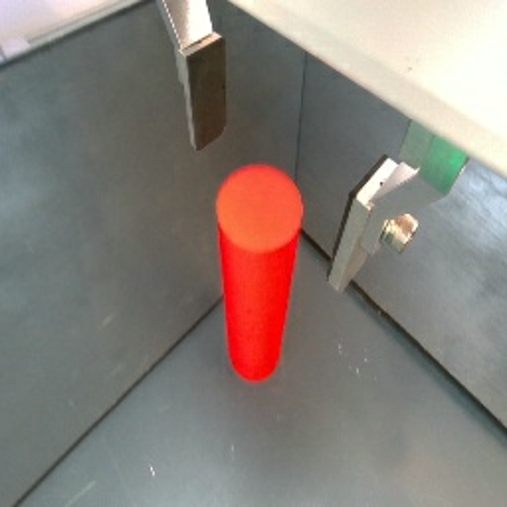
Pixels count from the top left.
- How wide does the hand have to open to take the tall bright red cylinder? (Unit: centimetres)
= 4.3
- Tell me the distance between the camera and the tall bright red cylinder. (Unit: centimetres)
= 17.8
